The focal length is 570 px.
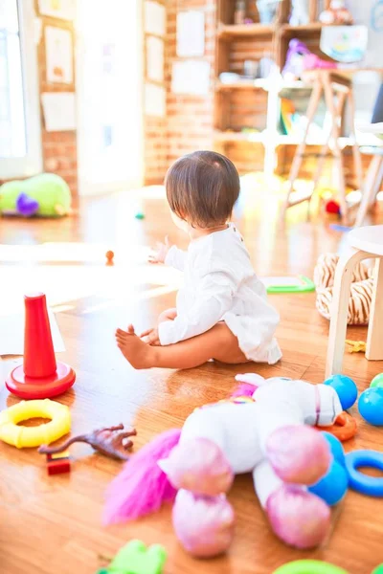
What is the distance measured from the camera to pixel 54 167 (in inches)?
128

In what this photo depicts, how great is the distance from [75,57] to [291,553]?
3.22 meters

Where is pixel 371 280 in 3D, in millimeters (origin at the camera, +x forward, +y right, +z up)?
(1378, 432, 15)

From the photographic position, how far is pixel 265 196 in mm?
3705

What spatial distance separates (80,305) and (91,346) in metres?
0.28

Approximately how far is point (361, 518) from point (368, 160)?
3.56 meters

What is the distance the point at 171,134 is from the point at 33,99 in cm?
150

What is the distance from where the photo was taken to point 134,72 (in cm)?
392

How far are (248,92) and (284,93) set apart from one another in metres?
0.35

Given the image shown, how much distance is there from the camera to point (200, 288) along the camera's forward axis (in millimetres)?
1027

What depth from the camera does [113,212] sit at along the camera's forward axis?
118 inches

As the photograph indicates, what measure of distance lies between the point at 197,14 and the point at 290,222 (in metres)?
2.05

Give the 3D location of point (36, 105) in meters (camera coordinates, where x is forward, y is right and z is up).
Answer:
(3.06, -0.83, 0.97)

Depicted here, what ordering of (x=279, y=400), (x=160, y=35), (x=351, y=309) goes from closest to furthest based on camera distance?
(x=279, y=400)
(x=351, y=309)
(x=160, y=35)

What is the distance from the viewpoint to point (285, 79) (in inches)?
148

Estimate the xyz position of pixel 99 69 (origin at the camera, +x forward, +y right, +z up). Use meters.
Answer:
(3.70, -0.60, 1.41)

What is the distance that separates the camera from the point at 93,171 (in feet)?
12.3

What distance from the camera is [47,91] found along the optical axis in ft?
10.2

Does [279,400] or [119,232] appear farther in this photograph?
[119,232]

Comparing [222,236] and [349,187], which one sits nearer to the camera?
[222,236]

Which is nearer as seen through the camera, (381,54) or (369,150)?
(369,150)

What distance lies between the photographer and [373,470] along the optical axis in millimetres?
796

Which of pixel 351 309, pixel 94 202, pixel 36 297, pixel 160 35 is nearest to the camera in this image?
pixel 36 297
